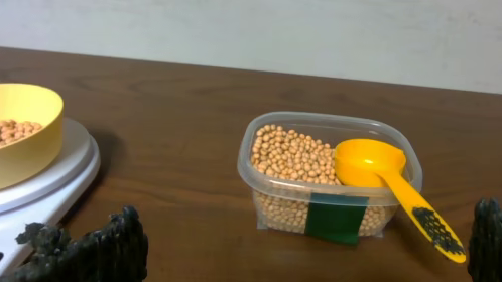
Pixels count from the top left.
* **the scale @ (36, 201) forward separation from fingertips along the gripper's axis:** 5.7 in.
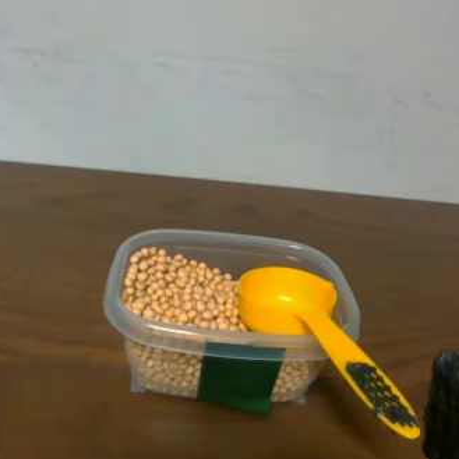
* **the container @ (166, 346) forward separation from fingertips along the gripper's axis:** 5.4 in.
